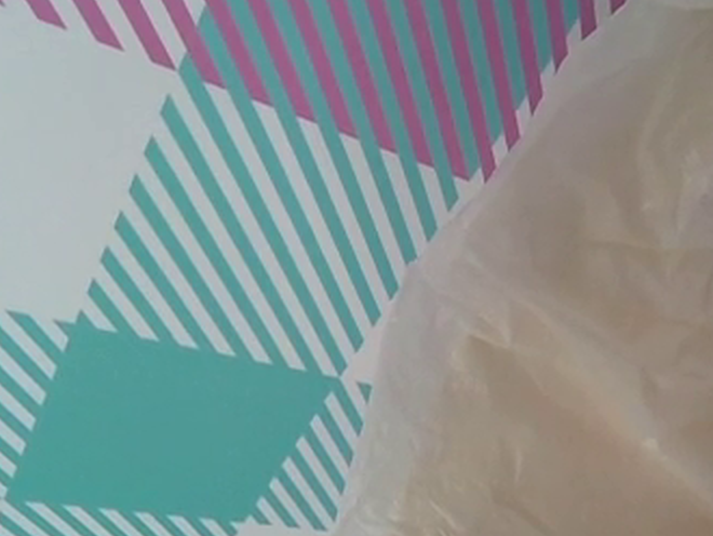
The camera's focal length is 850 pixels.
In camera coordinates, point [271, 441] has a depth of 12.3in.
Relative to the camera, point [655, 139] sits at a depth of 5.2in.
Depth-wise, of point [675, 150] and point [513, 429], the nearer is point [675, 150].
